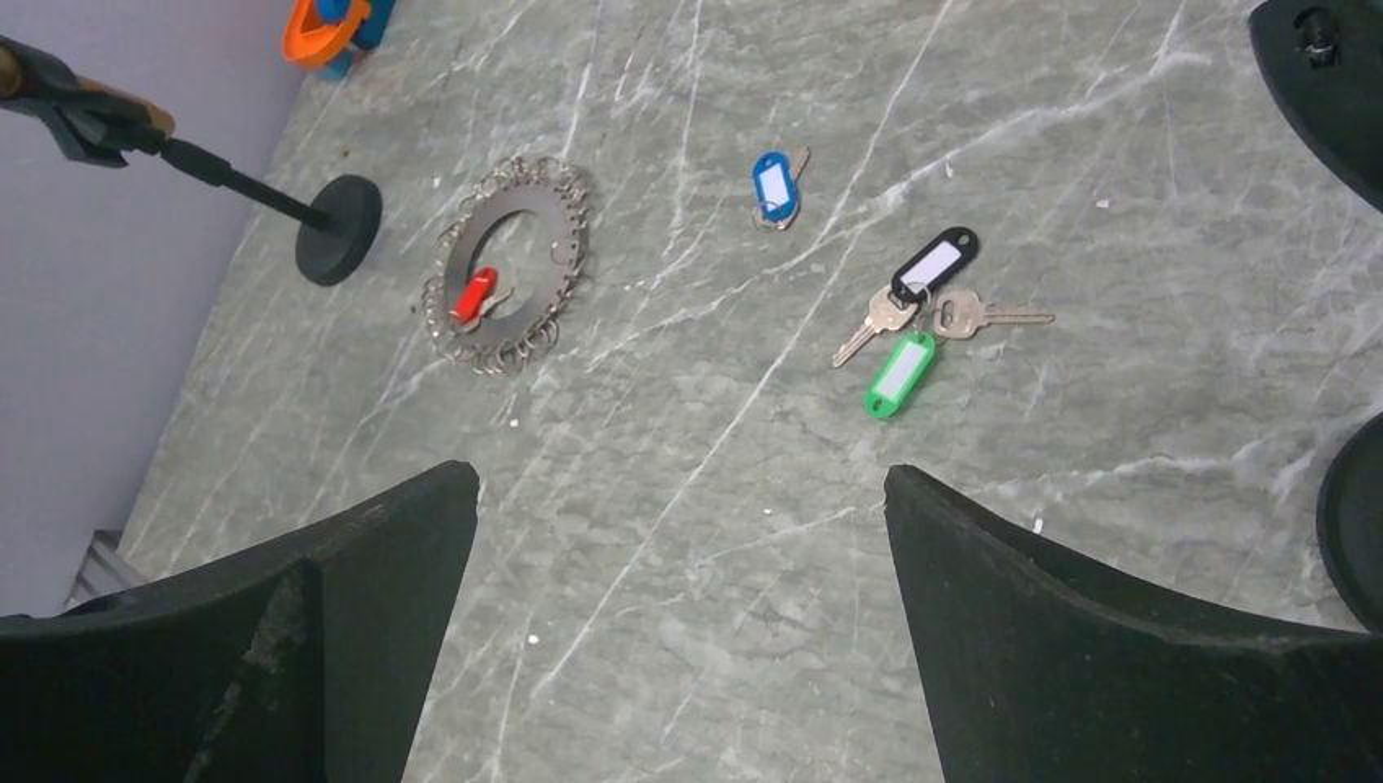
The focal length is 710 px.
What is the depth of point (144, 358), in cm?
76.2
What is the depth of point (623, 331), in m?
0.457
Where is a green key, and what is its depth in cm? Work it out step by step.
Pixel: (905, 367)
Edges: (874, 415), (927, 333)
Span in pixels = sqrt((927 - 874)**2 + (415 - 333)**2) = 98 px
Actual span ~ 4.8 cm
Distance = focal length * actual span / span in pixels = 710 * 4.8 / 98 = 34.8 cm
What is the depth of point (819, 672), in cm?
33.7
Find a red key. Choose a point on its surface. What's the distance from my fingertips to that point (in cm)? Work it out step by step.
Where the fingertips would meet: at (676, 477), depth ~ 14.9 cm
Red key: at (481, 284), depth ~ 53.1 cm
Ahead = object depth - fingertip depth = 53.1 - 14.9 = 38.2 cm
Right of the fingertips ~ -16.1 cm
Down from the fingertips ~ -9.6 cm
Straight-line distance = sqrt(ahead**2 + right**2 + down**2) = sqrt(38.2**2 + (-16.1)**2 + (-9.6)**2) = 42.6 cm
